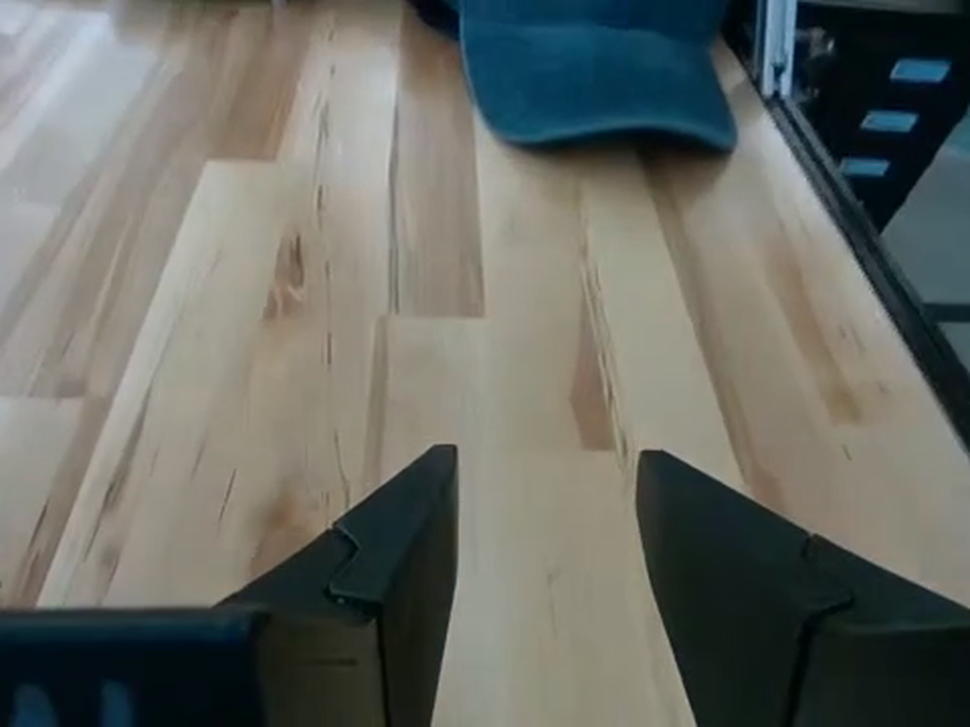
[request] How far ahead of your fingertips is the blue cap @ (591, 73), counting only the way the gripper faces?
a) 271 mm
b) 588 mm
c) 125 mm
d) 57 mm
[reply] a
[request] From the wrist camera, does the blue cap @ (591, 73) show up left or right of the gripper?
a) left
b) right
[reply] b
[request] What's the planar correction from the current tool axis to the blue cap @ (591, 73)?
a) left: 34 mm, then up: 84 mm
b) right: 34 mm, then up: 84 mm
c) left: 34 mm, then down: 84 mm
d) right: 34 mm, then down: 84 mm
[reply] b
